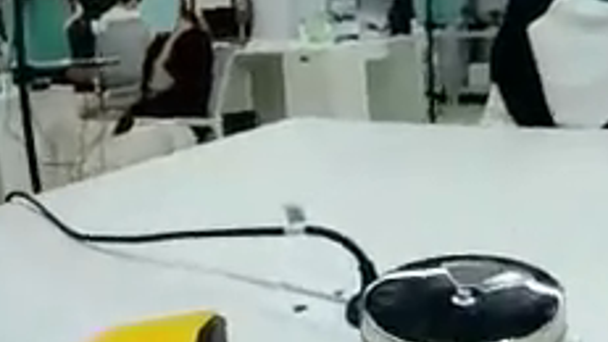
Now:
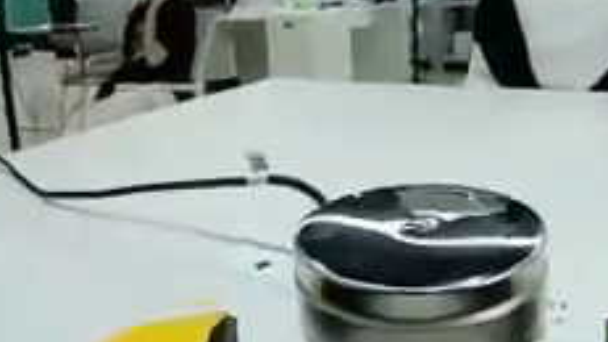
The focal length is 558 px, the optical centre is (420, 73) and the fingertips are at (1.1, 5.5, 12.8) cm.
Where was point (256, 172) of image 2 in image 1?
[293, 223]
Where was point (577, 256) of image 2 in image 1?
[594, 288]
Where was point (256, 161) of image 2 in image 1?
[293, 213]
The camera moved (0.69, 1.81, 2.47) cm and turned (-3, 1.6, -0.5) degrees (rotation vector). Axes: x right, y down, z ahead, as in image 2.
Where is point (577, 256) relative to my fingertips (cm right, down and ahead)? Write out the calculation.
Match in image 1: (594, 288)
Lens distortion: too large to triangulate
Estimated depth ~ 33.4 cm
Right of the camera ~ 10.1 cm
Down from the camera ~ 11.7 cm
Offset = (right, down, depth) - fingertips = (10.1, 11.7, 33.4) - (1.1, 5.5, 12.8) = (9.0, 6.2, 20.6) cm
Between the fingers? no
